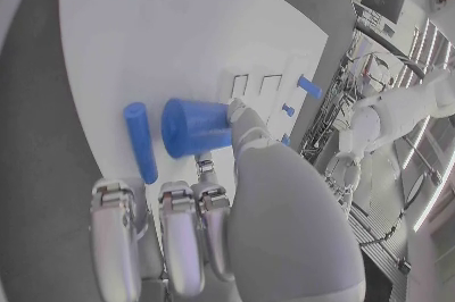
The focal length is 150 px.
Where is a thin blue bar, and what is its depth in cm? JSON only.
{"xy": [140, 142], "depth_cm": 8.5}
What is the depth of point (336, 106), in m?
0.668
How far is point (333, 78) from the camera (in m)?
0.552
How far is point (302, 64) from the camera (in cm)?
22.9
